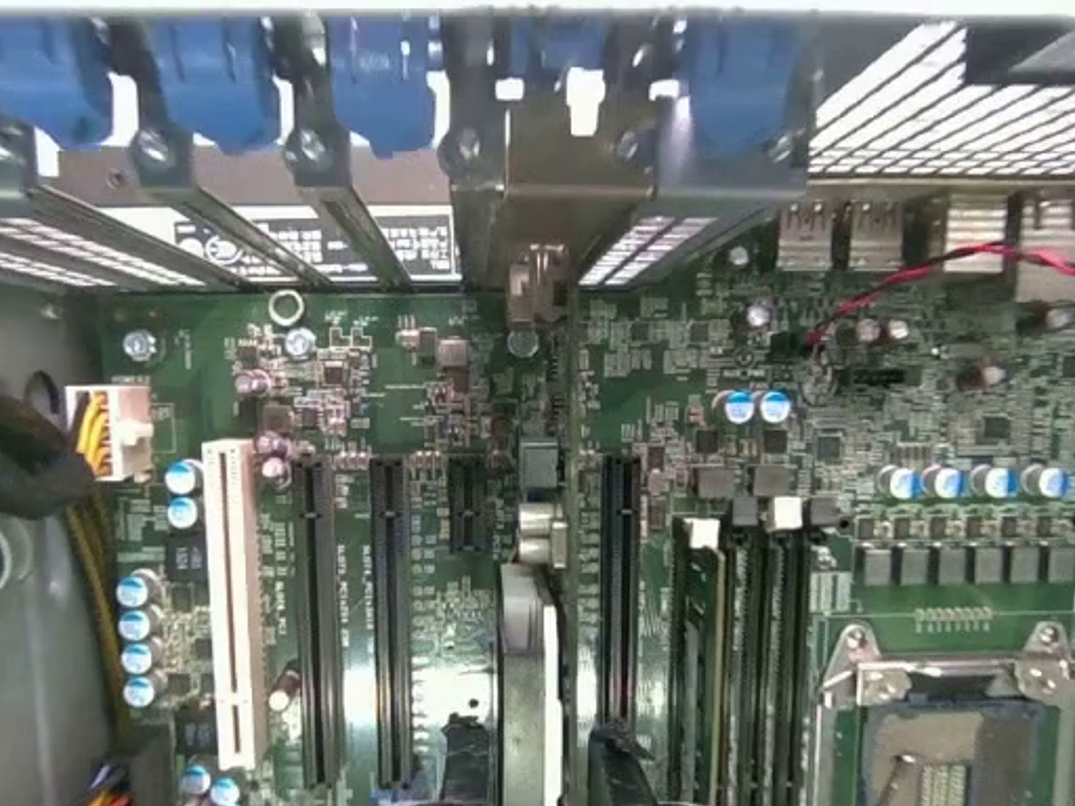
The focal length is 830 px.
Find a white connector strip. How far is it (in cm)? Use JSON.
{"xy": [227, 592], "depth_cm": 21.2}
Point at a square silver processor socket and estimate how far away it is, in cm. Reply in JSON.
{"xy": [945, 760], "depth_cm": 23.4}
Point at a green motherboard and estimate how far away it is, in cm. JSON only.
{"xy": [441, 404], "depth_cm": 21.9}
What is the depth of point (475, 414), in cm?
22.0
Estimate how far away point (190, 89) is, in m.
0.092
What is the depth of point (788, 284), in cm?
21.6
